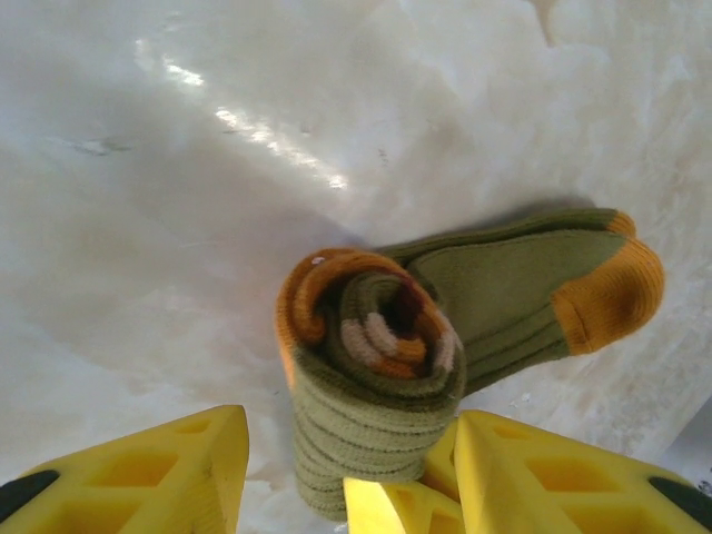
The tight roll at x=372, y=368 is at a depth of 0.11m.
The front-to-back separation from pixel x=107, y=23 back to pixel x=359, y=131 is 0.04m.
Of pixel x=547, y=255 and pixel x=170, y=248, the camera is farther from pixel x=547, y=255.
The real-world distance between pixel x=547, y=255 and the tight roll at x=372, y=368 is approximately 0.10m.
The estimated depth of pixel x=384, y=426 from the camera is 0.11m.
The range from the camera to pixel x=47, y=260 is 0.09m.
